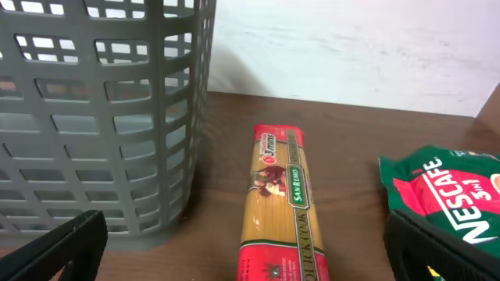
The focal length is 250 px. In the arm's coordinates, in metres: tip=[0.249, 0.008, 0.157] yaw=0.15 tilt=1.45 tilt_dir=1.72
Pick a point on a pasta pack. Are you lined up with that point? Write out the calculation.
Pasta pack: at (282, 254)
Where the gripper would land if lowered vertically: below the picture
Error right in the picture ≈ 0.040 m
Error up in the picture ≈ 0.085 m
Picture right, in the arm's axes = (cos(yaw), sin(yaw)) = (cos(0.15), sin(0.15)) = (0.989, 0.149)
Picture up, in the arm's axes = (-sin(yaw), cos(yaw)) = (-0.149, 0.989)
Move = error right × picture right + error up × picture up = 0.040 × (0.989, 0.149) + 0.085 × (-0.149, 0.989) = (0.027, 0.090) m
Target = tip + move = (0.249, 0.008) + (0.027, 0.090) = (0.276, 0.098) m
Length of the move = √(0.027² + 0.090²) = 0.094 m
Lined up (within 0.02 m)? 0.094 ≥ 0.02, so no
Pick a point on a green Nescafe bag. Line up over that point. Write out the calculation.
Green Nescafe bag: at (441, 183)
Where the gripper would land if lowered vertically: below the picture
Error right in the picture ≈ 0.234 m
Error up in the picture ≈ 0.166 m
Picture right, in the arm's axes = (cos(yaw), sin(yaw)) = (cos(0.15), sin(0.15)) = (0.989, 0.149)
Picture up, in the arm's axes = (-sin(yaw), cos(yaw)) = (-0.149, 0.989)
Move = error right × picture right + error up × picture up = 0.234 × (0.989, 0.149) + 0.166 × (-0.149, 0.989) = (0.207, 0.199) m
Target = tip + move = (0.249, 0.008) + (0.207, 0.199) = (0.456, 0.207) m
Length of the move = √(0.207² + 0.199²) = 0.287 m
Lined up before moving (within 0.02 m)? 0.287 ≥ 0.02, so no
